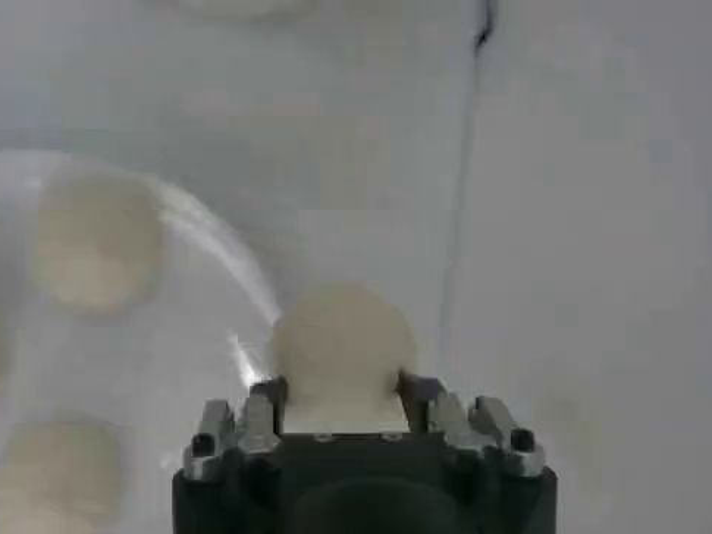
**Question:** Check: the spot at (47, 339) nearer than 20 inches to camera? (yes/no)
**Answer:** Yes.

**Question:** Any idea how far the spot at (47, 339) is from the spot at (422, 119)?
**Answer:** 14.6 inches.

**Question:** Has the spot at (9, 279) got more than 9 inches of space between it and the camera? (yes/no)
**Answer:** Yes.

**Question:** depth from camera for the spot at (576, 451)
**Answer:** 12.9 inches.

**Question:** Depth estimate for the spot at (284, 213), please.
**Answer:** 15.5 inches.

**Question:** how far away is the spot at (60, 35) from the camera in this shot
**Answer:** 12.5 inches.

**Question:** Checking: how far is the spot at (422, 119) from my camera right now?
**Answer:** 18.6 inches.

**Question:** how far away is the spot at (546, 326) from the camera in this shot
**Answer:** 14.7 inches.

